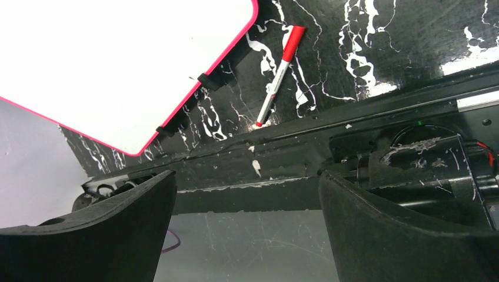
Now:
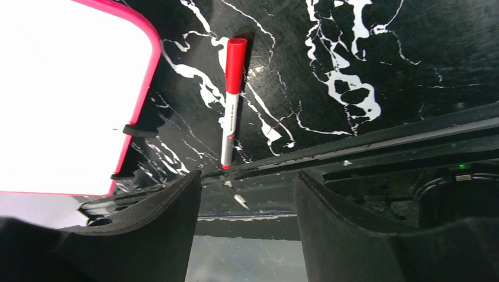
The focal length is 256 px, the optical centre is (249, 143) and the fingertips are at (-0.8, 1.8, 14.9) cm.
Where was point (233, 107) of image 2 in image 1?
[282, 72]
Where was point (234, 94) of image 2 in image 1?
[287, 61]
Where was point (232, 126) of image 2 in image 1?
[276, 87]
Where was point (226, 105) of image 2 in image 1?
[277, 73]
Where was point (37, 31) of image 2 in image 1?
out of view
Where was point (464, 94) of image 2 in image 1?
[422, 73]
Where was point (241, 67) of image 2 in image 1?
[297, 45]
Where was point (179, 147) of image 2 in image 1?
[225, 108]
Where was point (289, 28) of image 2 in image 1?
[331, 24]
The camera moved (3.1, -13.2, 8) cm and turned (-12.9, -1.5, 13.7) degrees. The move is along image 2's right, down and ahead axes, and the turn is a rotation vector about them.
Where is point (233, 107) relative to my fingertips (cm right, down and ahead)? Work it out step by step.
Same point in image 1: (282, 72)
Lens distortion: small
Corrected for the turn = (282, 72) rotated by (12.9, 1.5, -13.7) degrees = (265, -3)
Disparity in y = -3 - 107 = -110 px
Pixels from centre = -3 - 143 = -146 px
Depth = (focal length * move down - pixels from centre * move ahead) / disparity = (256 * (-13.2) - (-146) * 8) / (-110) = (-3379.2 - (-1168)) / (-110) = -2211.2 / (-110) = 20.1 cm
Right of the camera = (x - centre x) * depth / focal length = (233 - 249) * 20.1 / 256 = -1.3 cm
Down from the camera = (y - centre y) * depth / focal length = (107 - 143) * 20.1 / 256 = -2.8 cm
From the fingertips = (right, down, depth) - fingertips = (-1.3, -2.8, 20.1) - (-0.8, 1.8, 14.9) = (-0.5, -4.6, 5.2) cm
Would closing now pinch that exact spot? no
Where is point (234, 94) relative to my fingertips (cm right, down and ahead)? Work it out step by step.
Same point in image 1: (287, 61)
Lens distortion: small
Corrected for the turn = (287, 61) rotated by (12.9, 1.5, -13.7) degrees = (268, -17)
Disparity in y = -17 - 94 = -111 px
Pixels from centre = -17 - 143 = -160 px
Depth = (focal length * move down - pixels from centre * move ahead) / disparity = (256 * (-13.2) - (-160) * 8) / (-111) = (-3379.2 - (-1280)) / (-111) = -2099.2 / (-111) = 18.9 cm
Right of the camera = (x - centre x) * depth / focal length = (234 - 249) * 18.9 / 256 = -1.1 cm
Down from the camera = (y - centre y) * depth / focal length = (94 - 143) * 18.9 / 256 = -3.6 cm
From the fingertips = (right, down, depth) - fingertips = (-1.1, -3.6, 18.9) - (-0.8, 1.8, 14.9) = (-0.3, -5.4, 4.0) cm
Would closing now pinch that exact spot? no
